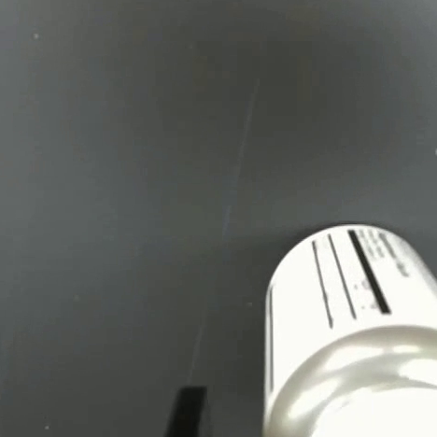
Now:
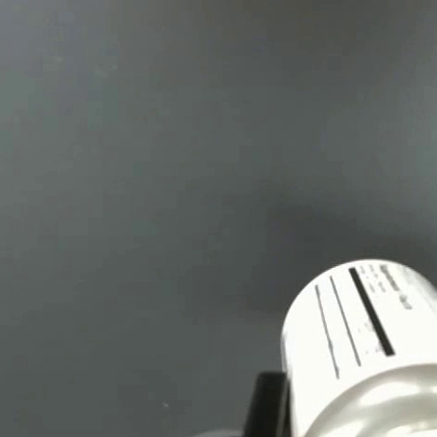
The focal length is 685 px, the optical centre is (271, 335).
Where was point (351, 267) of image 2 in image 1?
moved
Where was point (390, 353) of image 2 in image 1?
moved
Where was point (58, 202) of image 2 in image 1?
out of view
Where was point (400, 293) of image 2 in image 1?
moved
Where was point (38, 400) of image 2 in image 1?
out of view
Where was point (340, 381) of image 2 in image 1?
moved
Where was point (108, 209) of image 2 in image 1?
out of view
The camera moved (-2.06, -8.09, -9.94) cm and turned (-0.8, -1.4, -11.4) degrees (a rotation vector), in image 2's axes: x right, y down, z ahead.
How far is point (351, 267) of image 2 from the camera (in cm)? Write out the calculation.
Same point in image 1: it moved, so can't triangulate
Estimated depth ~ 19.4 cm
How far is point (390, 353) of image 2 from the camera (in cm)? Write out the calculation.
Same point in image 1: it moved, so can't triangulate
Estimated depth ~ 13.8 cm
